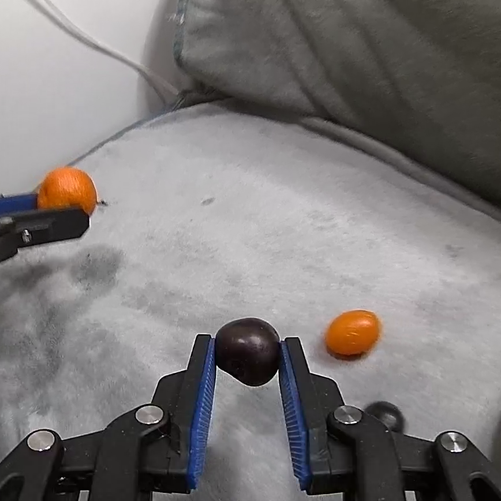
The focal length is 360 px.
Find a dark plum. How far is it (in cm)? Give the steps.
Location: (247, 350)
Edge pixels: (247, 317), (247, 385)
Apparent span = 385 - 317 = 68 px
Actual span ≈ 2.4 cm
Distance = focal length × actual span / apparent span = 360 × 2.4 / 68 = 12.7 cm
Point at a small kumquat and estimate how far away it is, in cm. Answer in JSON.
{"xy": [352, 333], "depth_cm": 16.8}
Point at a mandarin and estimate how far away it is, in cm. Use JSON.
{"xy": [66, 189], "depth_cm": 17.7}
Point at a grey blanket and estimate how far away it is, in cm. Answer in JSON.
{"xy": [299, 239], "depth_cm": 23.7}
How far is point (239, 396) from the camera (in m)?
0.17
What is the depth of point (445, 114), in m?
0.22
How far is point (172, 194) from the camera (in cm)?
28.6
